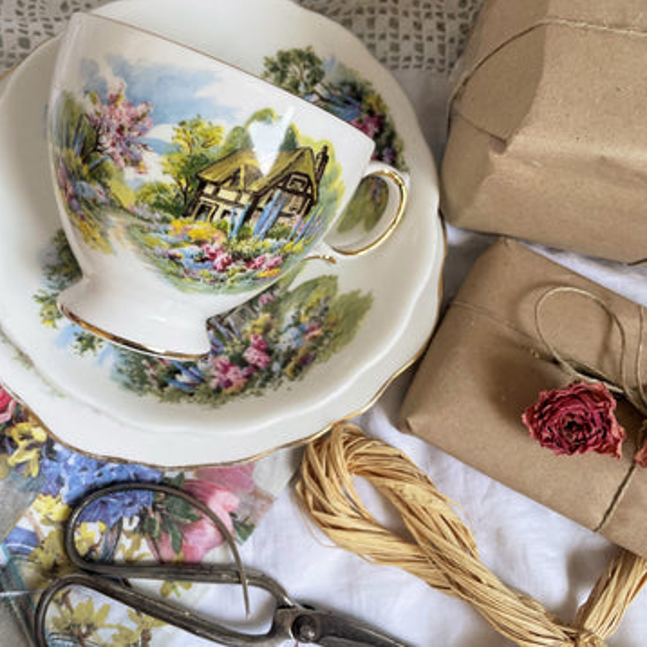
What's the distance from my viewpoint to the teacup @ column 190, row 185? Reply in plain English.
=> About 323 mm from the camera.
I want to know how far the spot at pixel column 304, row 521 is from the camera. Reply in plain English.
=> Close to 400 mm.
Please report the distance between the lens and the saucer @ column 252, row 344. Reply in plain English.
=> I'd estimate 392 mm.
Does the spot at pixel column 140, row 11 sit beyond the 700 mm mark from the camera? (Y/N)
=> N
